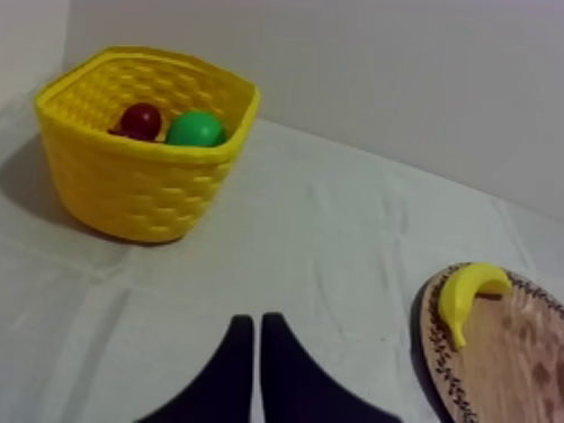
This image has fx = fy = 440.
Question: Check if the spot at pixel [59, 171] is closer to camera than the green round fruit at [195, 128]. Write 1 for yes and 0 for no.
Answer: 1

Question: Camera-to-yellow basket at [141, 180] range? Use a full sentence.
Answer: The distance between the camera and the yellow basket at [141, 180] comes out to 12 inches.

Question: Camera distance of the spot at pixel [301, 235]? Use a full sentence.
Answer: Looking through the camera, the spot at pixel [301, 235] is about 18 inches away.

